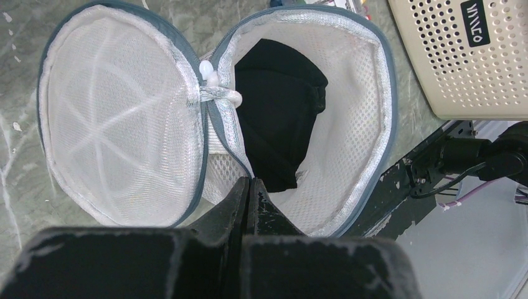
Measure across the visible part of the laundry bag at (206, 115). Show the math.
True span ~ 27.7 cm
Opposite edges: (38, 109), (395, 123)
Span in the image = sqrt((395 - 38)**2 + (123 - 109)**2) = 357 px
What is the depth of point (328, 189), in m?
0.222
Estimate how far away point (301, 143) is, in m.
0.291
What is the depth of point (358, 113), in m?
0.231
